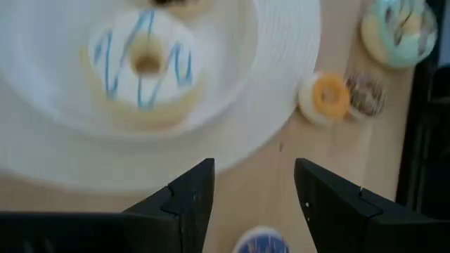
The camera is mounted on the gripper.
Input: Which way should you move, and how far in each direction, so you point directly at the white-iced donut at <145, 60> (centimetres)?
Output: 6.7 cm to the left and 4.6 cm up in the gripper frame.
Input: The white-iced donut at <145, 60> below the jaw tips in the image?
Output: No.
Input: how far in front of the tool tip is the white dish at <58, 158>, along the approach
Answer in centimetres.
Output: That'd be 4.2 cm.
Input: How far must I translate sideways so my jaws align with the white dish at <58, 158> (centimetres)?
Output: Approximately 12.6 cm to the left.
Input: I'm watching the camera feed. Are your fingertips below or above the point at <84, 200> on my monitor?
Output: The fingertips appear above the point at <84, 200> in the shot.
